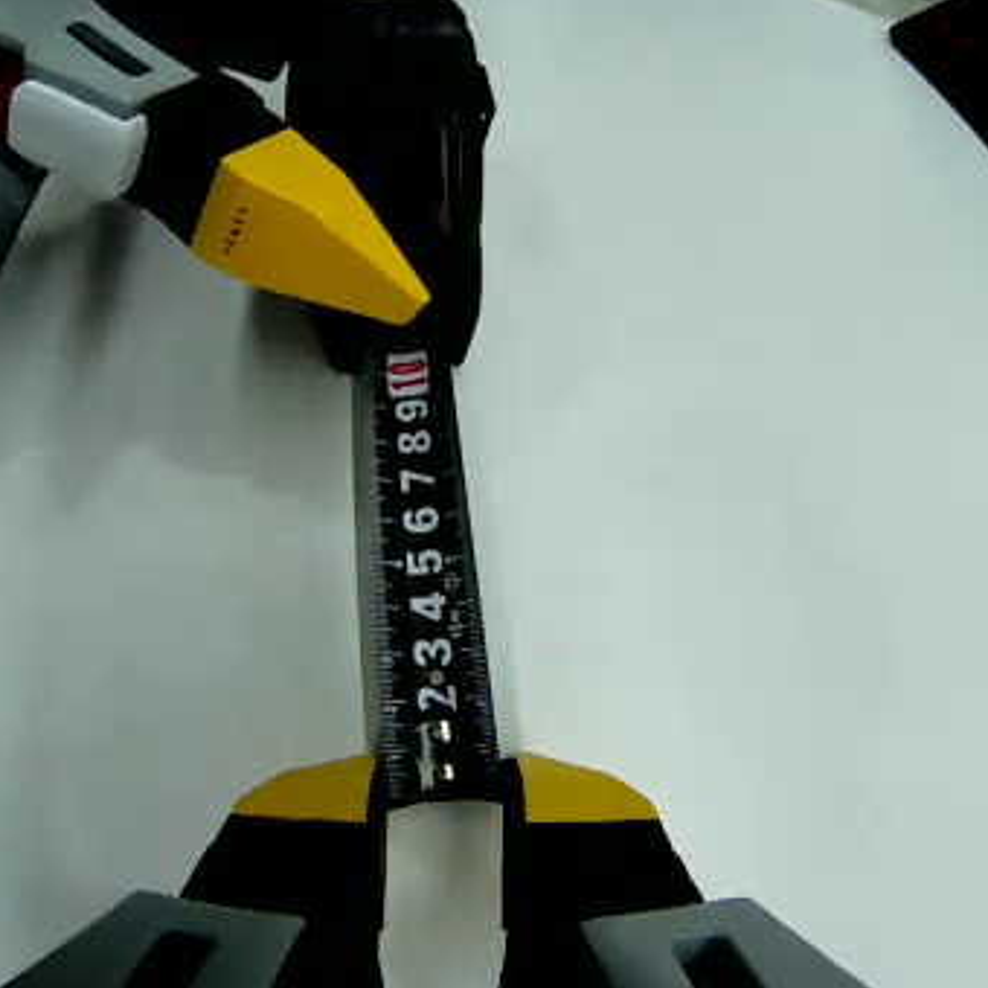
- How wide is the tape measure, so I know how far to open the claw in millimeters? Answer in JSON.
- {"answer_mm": 23}
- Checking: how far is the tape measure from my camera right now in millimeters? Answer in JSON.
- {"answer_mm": 118}
